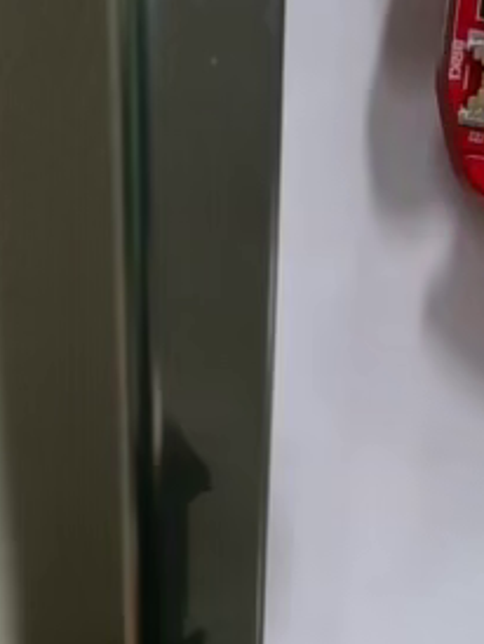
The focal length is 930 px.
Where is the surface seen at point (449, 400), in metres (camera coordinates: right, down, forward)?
(0.027, 0.010, 0.121)

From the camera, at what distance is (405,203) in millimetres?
110

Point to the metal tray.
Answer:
(212,226)

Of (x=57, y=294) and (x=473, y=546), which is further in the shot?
(x=473, y=546)

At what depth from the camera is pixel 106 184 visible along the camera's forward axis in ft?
0.307

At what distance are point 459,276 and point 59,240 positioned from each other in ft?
0.166

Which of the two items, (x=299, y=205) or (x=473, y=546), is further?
(x=473, y=546)

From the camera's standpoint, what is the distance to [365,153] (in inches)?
4.16

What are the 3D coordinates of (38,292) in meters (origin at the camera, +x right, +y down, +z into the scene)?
(-0.021, -0.003, 0.094)

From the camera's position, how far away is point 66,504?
0.334 feet

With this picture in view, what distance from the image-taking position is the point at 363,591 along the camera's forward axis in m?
0.125

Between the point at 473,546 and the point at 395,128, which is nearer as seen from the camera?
the point at 395,128

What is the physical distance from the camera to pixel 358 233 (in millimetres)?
108

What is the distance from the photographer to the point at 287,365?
4.28 inches

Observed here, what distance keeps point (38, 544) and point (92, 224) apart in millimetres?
36

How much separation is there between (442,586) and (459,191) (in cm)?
5.6

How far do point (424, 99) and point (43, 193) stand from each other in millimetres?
45

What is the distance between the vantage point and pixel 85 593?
4.18 inches
